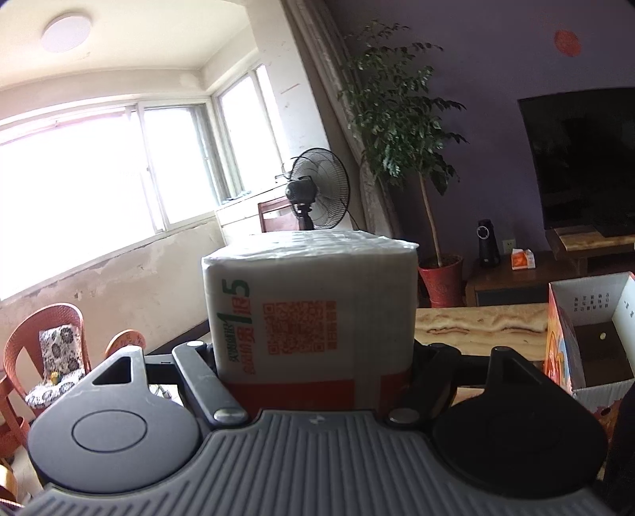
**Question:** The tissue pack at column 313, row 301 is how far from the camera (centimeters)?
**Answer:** 8.0 centimeters.

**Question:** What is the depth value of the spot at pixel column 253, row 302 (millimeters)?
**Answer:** 80 millimeters.

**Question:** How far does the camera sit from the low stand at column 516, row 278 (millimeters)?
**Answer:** 1236 millimeters.

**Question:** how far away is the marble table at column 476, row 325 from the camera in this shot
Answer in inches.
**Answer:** 31.1 inches.

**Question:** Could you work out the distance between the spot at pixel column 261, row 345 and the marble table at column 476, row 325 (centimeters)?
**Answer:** 88.0 centimeters.

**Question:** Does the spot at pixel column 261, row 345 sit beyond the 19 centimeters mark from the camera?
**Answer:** Nope.

